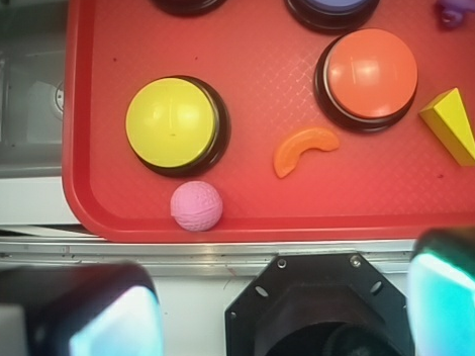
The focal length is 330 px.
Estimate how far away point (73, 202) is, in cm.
27.1
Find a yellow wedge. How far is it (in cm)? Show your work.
Position in the image: (451, 123)
Endpoints: (435, 137), (470, 125)
Apparent size = √((470 - 435)² + (137 - 125)²) = 37 px
Physical size ≈ 2.9 cm
Depth = focal length · physical size / apparent size = 330 · 2.9 / 37 = 25.9 cm
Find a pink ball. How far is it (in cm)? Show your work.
Position in the image: (196, 205)
Endpoints: (170, 206), (222, 206)
Apparent size = 222 - 170 = 52 px
Physical size ≈ 4.0 cm
Depth = focal length · physical size / apparent size = 330 · 4.0 / 52 = 25.4 cm
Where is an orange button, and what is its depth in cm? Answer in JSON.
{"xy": [369, 75], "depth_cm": 26.4}
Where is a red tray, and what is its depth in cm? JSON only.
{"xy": [466, 189], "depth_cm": 29.3}
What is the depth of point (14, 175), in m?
0.284
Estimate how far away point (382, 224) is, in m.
0.279
